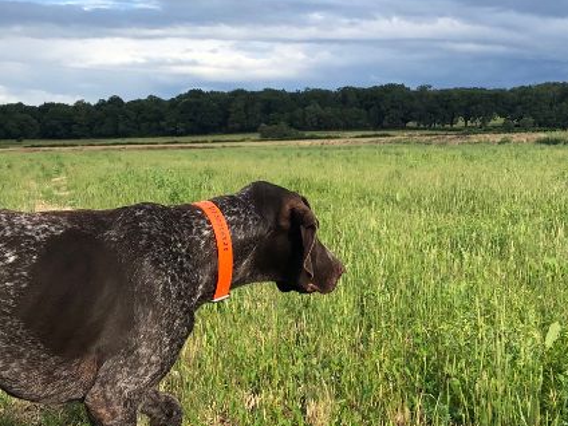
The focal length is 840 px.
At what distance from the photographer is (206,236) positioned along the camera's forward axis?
4166 mm

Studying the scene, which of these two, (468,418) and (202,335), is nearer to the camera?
(468,418)

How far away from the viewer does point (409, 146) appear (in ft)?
202

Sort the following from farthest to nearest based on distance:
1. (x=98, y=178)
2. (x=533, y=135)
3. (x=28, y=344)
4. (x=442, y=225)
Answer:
1. (x=533, y=135)
2. (x=98, y=178)
3. (x=442, y=225)
4. (x=28, y=344)

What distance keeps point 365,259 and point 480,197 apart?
8786 mm

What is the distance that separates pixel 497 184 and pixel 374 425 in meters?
16.4

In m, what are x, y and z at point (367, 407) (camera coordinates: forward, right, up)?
(5.09, 0.49, -1.16)

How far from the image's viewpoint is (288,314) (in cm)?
736

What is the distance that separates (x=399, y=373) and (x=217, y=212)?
6.36 ft

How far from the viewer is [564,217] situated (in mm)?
13963

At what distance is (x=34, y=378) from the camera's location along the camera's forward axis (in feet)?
11.9

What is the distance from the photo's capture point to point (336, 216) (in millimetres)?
13511

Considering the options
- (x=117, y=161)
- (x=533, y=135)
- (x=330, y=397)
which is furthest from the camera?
(x=533, y=135)

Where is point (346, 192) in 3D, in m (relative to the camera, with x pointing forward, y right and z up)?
(18.58, 1.27, 0.42)

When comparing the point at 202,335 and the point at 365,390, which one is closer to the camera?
the point at 365,390

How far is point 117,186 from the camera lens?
21118 millimetres

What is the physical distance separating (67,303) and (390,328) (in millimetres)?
3362

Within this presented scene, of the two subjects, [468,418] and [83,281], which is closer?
[83,281]

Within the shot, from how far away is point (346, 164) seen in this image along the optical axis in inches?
1323

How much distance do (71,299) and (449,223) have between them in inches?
389

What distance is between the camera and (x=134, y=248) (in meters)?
3.86

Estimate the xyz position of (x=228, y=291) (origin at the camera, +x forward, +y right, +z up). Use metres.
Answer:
(4.16, -0.28, -0.39)

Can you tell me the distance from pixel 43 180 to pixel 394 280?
1001 inches
